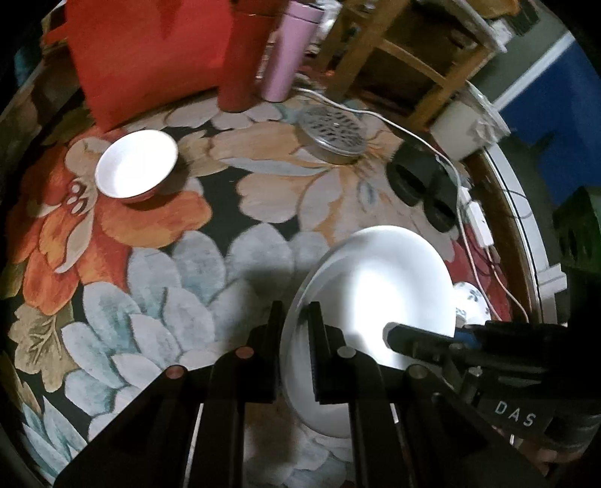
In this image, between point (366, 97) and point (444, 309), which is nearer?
point (444, 309)

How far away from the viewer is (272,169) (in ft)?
1.091

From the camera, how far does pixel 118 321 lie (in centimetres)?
18.8

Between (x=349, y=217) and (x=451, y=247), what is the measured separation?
274mm

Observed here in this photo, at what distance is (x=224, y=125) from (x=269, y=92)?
12.4 cm

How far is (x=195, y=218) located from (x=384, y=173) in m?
0.359

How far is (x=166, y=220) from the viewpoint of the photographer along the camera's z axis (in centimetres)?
24.9

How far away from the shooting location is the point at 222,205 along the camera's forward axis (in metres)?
0.283

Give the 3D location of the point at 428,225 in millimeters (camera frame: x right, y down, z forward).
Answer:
(264, -51, 425)

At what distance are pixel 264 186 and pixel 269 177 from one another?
0.020 metres

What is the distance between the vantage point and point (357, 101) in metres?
0.520

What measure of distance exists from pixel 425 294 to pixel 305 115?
0.355m

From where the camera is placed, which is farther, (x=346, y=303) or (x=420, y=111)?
(x=420, y=111)

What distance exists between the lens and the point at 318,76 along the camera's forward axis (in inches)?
20.01

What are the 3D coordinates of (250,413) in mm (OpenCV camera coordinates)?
(-55, 180, 205)

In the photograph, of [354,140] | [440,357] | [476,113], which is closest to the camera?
[440,357]

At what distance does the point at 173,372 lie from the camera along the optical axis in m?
0.063

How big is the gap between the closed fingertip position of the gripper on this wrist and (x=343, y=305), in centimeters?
3.0

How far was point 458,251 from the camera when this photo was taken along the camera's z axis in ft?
1.454

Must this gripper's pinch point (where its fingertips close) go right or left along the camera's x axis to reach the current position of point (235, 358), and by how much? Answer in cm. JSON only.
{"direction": "left", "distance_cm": 2.2}

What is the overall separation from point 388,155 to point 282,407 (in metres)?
0.509

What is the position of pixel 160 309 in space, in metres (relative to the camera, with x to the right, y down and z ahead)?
(-0.152, 0.065, 0.214)

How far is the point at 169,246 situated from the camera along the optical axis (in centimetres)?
24.1

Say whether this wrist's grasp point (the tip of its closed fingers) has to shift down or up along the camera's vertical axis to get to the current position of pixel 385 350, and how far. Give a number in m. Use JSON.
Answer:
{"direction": "down", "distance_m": 0.036}

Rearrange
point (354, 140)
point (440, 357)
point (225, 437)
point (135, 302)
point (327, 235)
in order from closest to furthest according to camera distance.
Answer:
1. point (225, 437)
2. point (440, 357)
3. point (135, 302)
4. point (327, 235)
5. point (354, 140)

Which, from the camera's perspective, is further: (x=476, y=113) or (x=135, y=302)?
(x=476, y=113)

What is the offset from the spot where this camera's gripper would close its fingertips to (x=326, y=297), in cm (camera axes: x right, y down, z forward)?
(1.6, -0.6, 0.7)
